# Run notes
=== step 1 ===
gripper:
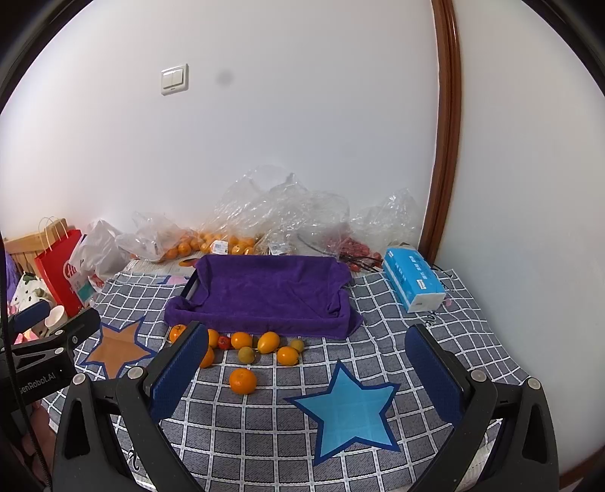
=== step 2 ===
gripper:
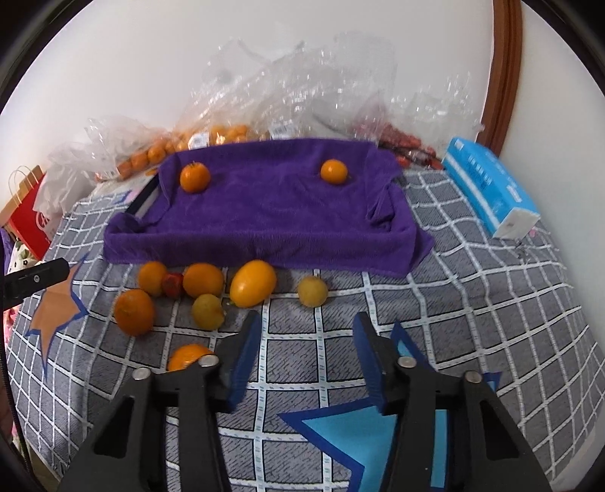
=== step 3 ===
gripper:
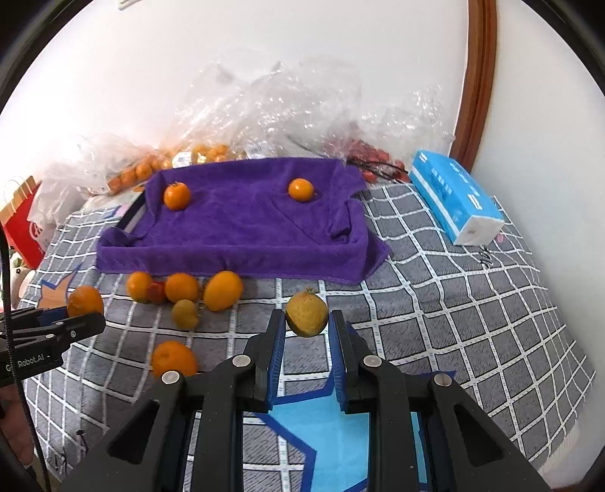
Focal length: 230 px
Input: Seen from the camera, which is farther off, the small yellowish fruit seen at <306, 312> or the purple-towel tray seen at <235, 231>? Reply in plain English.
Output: I think the purple-towel tray.
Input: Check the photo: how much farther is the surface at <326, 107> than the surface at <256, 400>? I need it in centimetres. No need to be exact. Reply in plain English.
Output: Around 24 centimetres deeper.
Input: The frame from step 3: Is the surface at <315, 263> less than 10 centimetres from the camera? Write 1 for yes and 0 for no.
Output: 0
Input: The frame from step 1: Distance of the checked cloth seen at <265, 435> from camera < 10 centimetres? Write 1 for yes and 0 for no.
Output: 0
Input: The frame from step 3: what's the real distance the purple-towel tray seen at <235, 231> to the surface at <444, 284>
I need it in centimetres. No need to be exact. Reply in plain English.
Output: About 25 centimetres.
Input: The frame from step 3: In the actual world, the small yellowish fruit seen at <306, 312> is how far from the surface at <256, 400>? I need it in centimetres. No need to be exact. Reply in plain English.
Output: It comes to 6 centimetres.
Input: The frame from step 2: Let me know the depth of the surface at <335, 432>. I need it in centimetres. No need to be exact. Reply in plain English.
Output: Maybe 12 centimetres.
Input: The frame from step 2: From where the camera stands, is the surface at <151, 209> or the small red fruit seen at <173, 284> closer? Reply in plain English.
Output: That's the small red fruit seen at <173, 284>.
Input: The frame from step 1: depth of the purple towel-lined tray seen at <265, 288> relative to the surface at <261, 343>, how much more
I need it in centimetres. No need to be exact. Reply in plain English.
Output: Depth difference is 14 centimetres.
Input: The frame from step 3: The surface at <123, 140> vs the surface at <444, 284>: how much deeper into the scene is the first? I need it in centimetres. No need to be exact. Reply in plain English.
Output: Close to 12 centimetres.
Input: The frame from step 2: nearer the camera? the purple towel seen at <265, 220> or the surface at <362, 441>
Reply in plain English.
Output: I'd say the surface at <362, 441>.
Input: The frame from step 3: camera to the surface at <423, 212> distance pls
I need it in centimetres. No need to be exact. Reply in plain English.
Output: Looks like 29 centimetres.
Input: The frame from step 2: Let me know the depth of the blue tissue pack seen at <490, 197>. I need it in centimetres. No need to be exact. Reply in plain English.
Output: 21 centimetres or so.
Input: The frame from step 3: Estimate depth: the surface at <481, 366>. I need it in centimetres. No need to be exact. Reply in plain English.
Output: Somewhere near 15 centimetres.
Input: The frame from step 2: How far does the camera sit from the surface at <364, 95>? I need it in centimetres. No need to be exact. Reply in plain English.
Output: Close to 27 centimetres.
